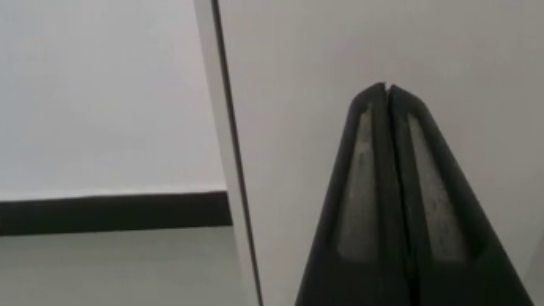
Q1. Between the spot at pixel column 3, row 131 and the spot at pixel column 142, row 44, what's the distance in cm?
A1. 23.7

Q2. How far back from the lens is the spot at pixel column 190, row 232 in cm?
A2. 82.1

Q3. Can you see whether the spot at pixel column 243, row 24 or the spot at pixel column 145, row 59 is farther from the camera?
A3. spot at pixel column 145, row 59

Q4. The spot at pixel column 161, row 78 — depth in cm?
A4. 66.0

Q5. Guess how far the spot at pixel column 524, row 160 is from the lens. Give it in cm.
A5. 35.9

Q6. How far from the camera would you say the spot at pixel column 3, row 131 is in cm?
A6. 72.5

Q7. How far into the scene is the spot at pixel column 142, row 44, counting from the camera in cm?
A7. 63.0

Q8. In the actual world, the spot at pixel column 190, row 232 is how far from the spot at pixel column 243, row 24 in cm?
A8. 58.1

